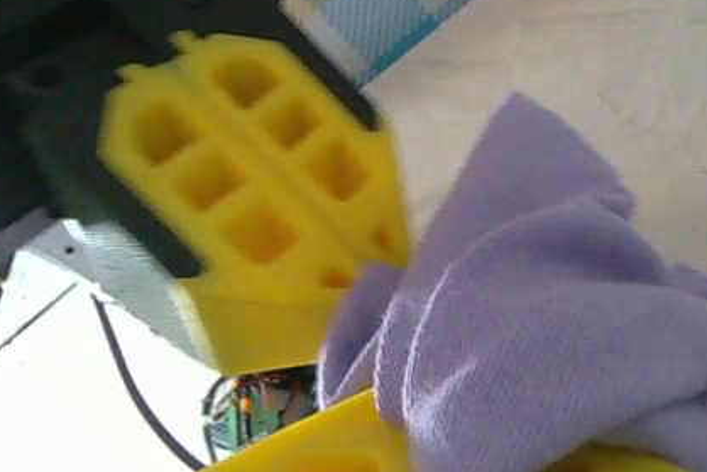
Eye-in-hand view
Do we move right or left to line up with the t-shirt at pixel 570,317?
Right.
